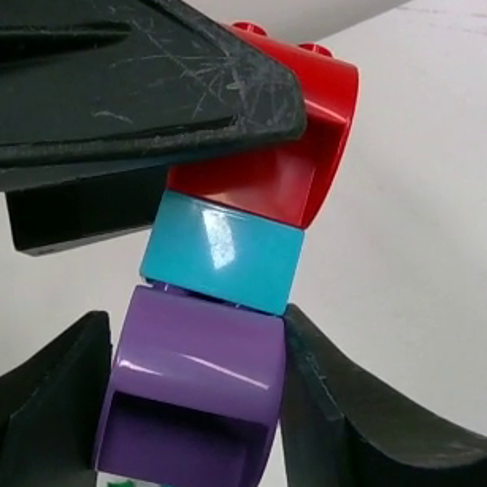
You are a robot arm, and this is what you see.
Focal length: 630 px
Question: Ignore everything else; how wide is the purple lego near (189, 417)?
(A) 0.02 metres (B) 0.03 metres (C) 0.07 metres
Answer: B

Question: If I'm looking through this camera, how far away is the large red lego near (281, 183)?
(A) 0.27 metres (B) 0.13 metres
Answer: B

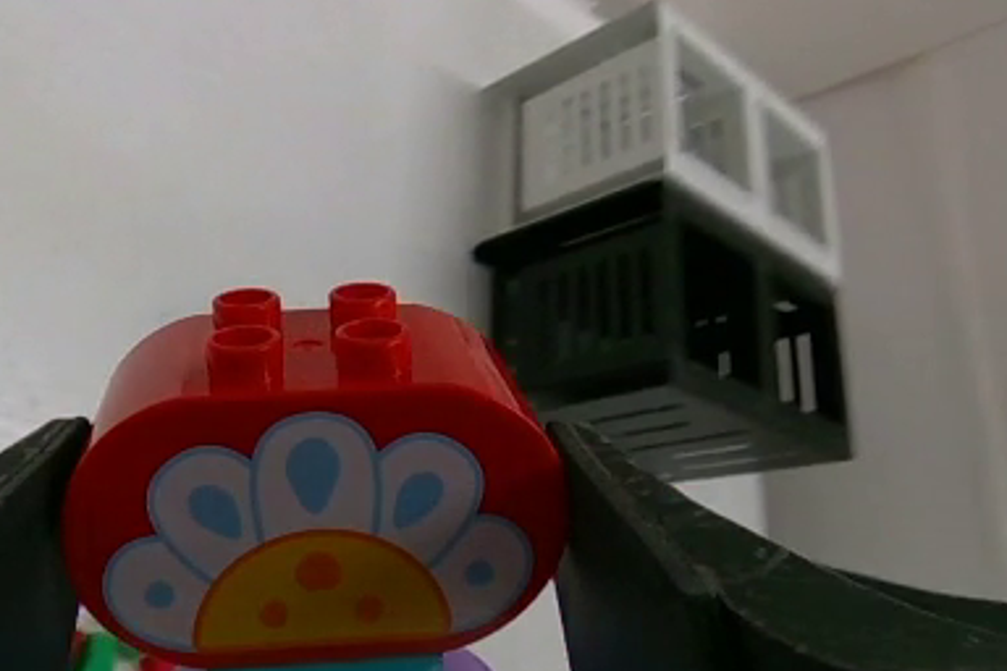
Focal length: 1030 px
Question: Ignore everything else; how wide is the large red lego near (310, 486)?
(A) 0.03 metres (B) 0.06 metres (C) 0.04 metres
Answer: B

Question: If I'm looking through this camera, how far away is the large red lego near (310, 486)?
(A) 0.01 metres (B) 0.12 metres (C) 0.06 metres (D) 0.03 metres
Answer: B

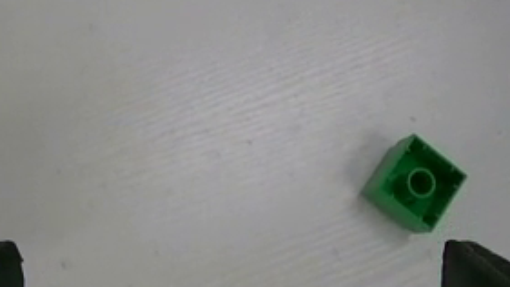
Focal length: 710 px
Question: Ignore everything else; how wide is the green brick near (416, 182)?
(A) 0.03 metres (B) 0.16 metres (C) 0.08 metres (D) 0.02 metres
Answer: A

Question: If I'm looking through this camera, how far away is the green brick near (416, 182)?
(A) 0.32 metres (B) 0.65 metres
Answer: A

